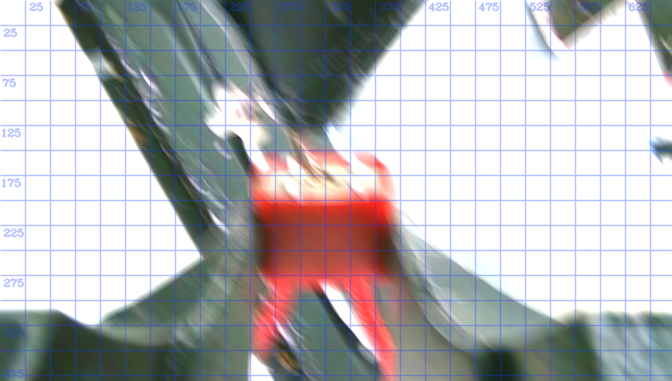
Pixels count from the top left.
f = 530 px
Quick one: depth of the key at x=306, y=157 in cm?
12.7 cm
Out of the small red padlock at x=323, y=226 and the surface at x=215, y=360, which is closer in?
the surface at x=215, y=360
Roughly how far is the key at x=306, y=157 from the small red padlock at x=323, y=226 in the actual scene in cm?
1.7 cm
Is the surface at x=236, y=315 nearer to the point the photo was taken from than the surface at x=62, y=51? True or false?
true
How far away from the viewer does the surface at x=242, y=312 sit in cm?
9.8 cm
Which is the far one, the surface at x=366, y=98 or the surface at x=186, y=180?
the surface at x=366, y=98
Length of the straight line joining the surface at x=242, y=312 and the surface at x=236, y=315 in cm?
0.6 cm
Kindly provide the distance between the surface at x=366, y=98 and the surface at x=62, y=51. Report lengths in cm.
24.5 cm
